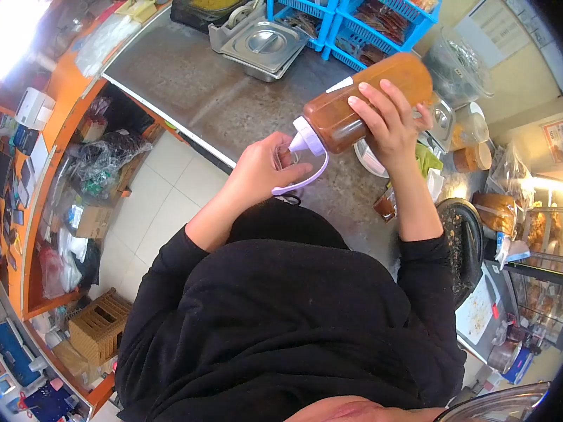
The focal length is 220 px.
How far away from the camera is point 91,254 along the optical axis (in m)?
1.108

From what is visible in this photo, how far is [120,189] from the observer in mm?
1152

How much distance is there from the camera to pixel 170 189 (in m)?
1.320

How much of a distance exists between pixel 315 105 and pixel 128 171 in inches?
52.91

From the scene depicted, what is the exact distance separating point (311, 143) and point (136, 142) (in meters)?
1.215

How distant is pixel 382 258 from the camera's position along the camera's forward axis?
54.7cm

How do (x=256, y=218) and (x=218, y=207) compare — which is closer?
(x=218, y=207)

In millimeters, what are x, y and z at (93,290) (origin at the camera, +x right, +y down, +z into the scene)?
(-1506, 661, 1174)

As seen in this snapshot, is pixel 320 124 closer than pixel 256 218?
Yes

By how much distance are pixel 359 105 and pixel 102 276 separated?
1925mm

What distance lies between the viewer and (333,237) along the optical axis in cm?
47.7

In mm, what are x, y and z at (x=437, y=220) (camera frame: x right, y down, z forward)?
(266, 17, 300)

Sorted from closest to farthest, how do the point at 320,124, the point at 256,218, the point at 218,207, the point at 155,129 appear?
1. the point at 320,124
2. the point at 218,207
3. the point at 256,218
4. the point at 155,129

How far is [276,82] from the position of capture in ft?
1.718

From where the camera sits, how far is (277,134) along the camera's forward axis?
30.2 centimetres

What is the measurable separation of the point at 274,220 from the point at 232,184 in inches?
9.76

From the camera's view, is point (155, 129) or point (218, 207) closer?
point (218, 207)

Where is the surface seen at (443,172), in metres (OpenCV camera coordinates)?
(0.542, -0.125, 0.566)

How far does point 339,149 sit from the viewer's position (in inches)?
11.08

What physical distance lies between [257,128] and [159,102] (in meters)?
0.317

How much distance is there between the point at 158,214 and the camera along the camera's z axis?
52.22 inches

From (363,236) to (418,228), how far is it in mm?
253

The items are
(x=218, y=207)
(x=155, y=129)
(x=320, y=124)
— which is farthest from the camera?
(x=155, y=129)
